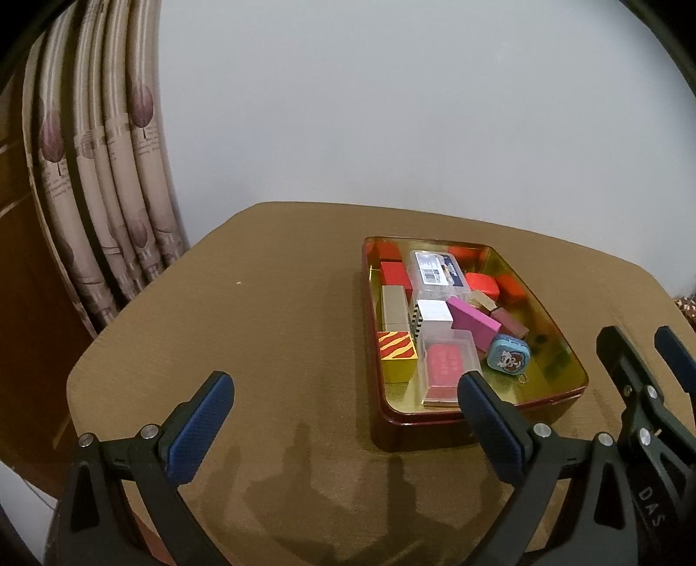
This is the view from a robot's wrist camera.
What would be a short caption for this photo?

Robot grippers near a tray of small colorful items

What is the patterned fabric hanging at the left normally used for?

Covering a window or doorway

Is the pink block near (472,322) nearer the camera than point (482,439) is?

No.

Which one's nearer, the brown table near (270,331) or the red-and-yellow striped cube near (397,346)?

red-and-yellow striped cube

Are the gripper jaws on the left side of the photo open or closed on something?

They are open and not holding anything.

point (382,518) or the blue round tin near (508,355) nearer to camera

point (382,518)

